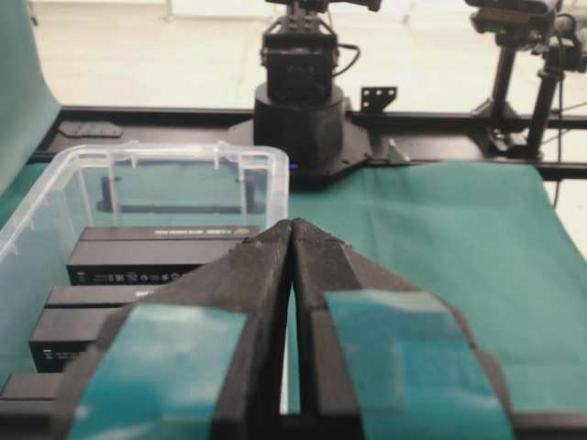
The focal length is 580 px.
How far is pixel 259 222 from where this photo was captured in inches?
19.27

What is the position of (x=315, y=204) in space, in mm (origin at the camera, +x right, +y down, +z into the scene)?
(35, -13, 676)

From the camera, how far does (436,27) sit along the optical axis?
131.27 inches

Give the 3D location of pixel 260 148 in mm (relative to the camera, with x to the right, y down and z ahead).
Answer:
(-20, -54, 474)

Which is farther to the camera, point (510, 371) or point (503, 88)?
point (503, 88)

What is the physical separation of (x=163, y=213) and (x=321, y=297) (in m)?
0.399

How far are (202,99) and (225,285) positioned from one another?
2330 millimetres

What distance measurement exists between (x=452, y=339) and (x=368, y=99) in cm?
72.7

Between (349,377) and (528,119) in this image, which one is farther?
(528,119)

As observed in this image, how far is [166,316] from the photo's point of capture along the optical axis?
0.099 m

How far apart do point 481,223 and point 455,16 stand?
9.959ft

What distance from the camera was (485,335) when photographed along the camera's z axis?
1.754 ft

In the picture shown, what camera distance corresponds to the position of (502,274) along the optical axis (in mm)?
612

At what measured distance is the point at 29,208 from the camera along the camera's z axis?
1.292 ft

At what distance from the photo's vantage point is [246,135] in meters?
0.738

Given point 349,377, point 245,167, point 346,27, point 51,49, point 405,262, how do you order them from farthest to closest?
point 346,27 → point 51,49 → point 405,262 → point 245,167 → point 349,377

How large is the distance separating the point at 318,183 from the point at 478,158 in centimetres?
22.2

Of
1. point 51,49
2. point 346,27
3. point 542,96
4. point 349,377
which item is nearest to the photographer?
point 349,377

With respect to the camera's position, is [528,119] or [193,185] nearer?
[193,185]

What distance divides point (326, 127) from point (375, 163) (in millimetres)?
95

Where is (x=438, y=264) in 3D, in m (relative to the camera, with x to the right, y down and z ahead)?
(0.163, 0.052, 0.620)

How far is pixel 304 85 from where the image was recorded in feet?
2.139

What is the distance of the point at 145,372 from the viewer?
0.090 m
